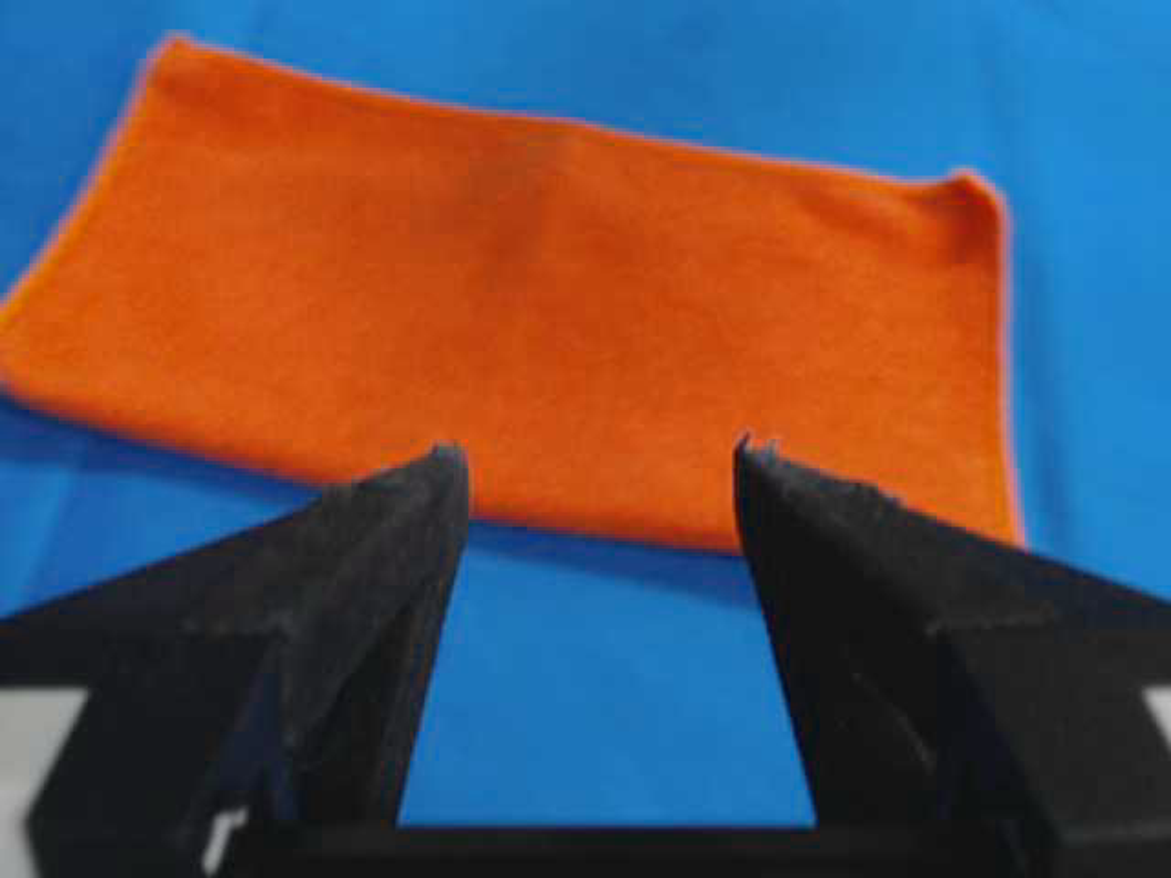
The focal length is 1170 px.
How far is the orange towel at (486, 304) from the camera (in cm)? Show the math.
Real size ≈ 30.1 cm
Edges: (61, 231), (1002, 394)
Apparent size = √((1002 - 61)² + (394 - 231)²) = 955 px
Depth = focal length × real size / apparent size = 1170 × 30.1 / 955 = 36.9 cm
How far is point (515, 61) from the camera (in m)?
0.429
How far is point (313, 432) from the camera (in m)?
0.345
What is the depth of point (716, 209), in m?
0.388
